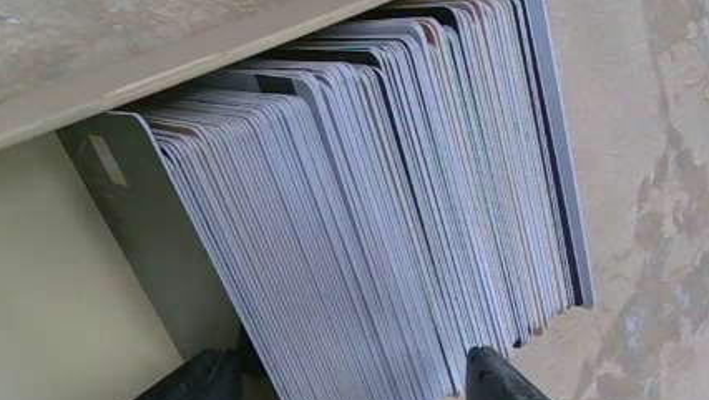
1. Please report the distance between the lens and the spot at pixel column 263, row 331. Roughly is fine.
14 cm
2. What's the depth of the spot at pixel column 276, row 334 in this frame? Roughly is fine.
14 cm
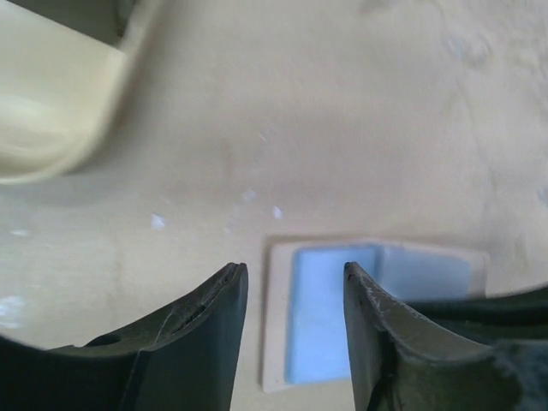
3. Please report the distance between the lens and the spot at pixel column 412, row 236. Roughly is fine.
27 cm
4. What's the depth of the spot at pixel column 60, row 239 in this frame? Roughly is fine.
20 cm
